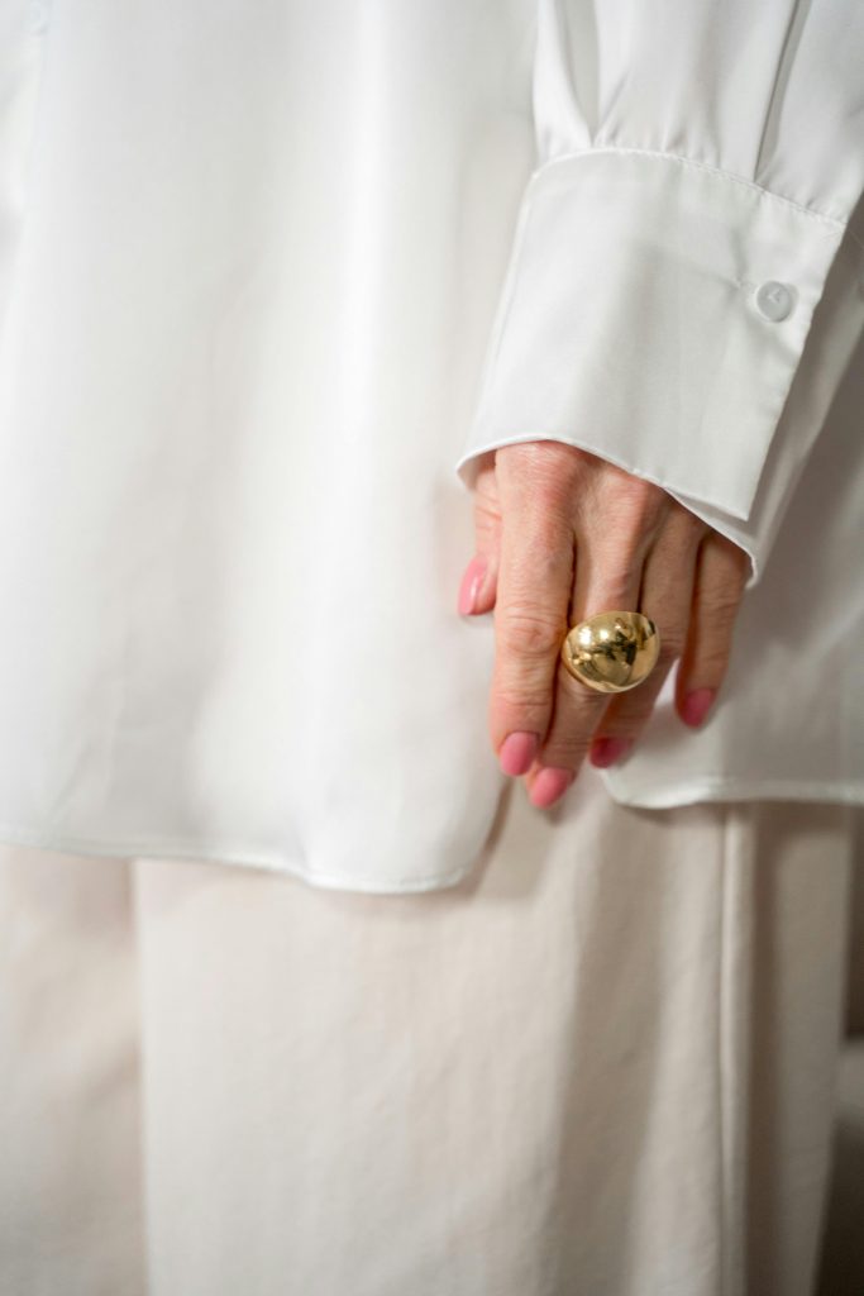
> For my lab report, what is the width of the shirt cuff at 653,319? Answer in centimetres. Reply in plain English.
A grasp on the shirt cuff at 653,319 requires a jaw opening of about 10 cm.
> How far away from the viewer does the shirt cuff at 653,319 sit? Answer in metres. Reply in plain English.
The shirt cuff at 653,319 lies at roughly 0.36 m from the camera.
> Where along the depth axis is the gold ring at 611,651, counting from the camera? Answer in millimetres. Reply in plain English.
Along the camera's viewing axis, the gold ring at 611,651 is 349 mm out.
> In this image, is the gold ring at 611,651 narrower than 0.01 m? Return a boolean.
false
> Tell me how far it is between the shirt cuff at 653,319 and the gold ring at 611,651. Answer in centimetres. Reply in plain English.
The 3D distance between the shirt cuff at 653,319 and the gold ring at 611,651 comes to 8 cm.
